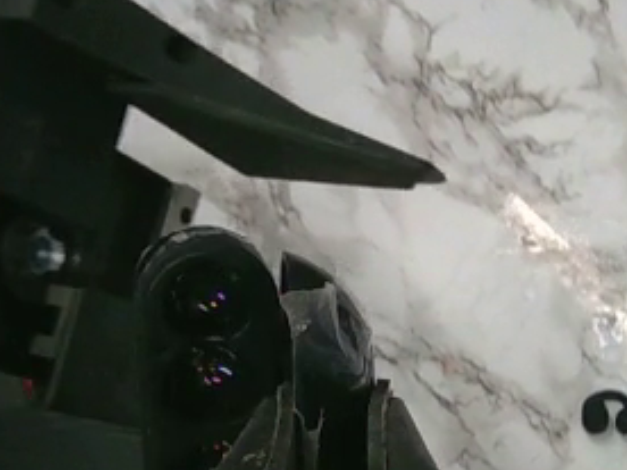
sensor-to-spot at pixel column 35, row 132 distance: 240 millimetres
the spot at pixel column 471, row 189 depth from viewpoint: 485 millimetres
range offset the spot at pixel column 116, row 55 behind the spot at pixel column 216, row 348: 90 millimetres
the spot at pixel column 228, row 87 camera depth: 248 millimetres
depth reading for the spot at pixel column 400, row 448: 113 millimetres
